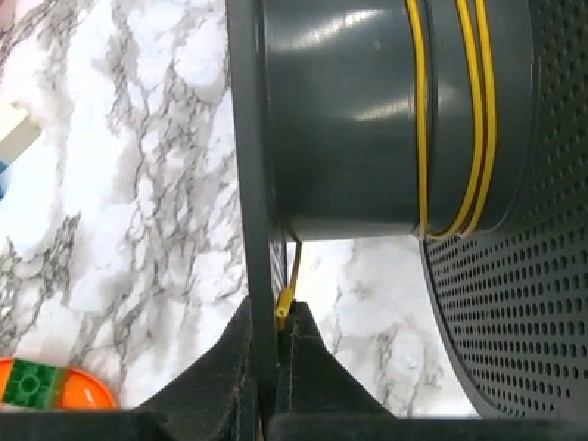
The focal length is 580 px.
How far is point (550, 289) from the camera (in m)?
0.135
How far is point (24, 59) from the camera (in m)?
0.493
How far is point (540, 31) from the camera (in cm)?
13.7
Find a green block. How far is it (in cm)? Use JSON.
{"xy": [33, 387], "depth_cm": 40.0}
